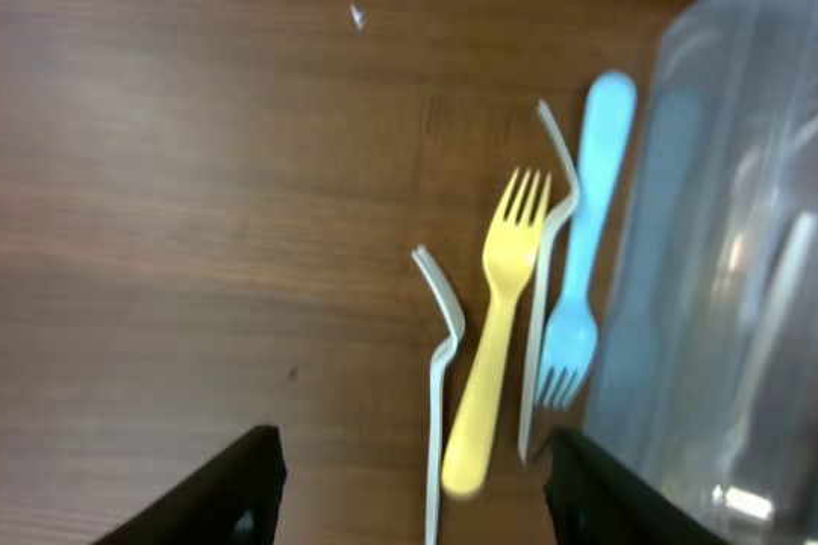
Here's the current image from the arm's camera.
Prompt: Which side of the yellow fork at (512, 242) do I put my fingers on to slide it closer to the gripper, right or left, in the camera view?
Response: Right

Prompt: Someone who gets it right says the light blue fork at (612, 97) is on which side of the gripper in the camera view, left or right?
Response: Right

